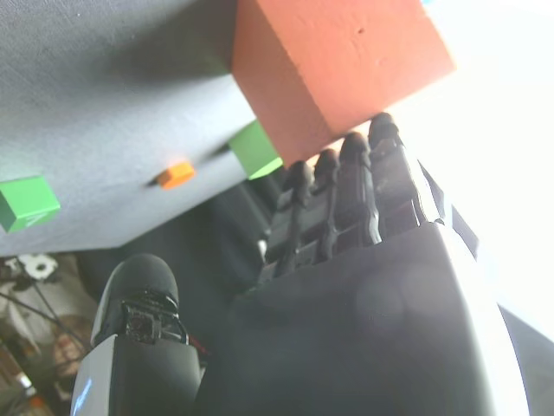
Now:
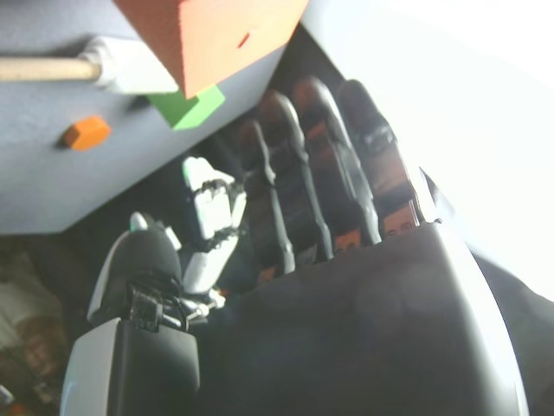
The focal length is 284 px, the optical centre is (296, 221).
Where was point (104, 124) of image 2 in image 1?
[191, 168]
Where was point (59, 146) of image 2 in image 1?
[151, 185]
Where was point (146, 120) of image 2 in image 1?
[222, 162]
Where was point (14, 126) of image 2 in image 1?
[127, 172]
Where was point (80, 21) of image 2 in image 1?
[207, 99]
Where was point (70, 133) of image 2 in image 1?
[164, 175]
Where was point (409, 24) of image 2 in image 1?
[472, 94]
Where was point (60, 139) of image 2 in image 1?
[154, 179]
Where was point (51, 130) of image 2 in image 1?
[151, 173]
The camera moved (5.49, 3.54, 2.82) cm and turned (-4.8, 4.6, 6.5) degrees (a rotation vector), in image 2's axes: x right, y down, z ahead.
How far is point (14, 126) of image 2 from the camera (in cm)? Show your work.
In image 1: (127, 172)
Lens distortion: too large to triangulate
Depth by eye ≈ 27.2 cm
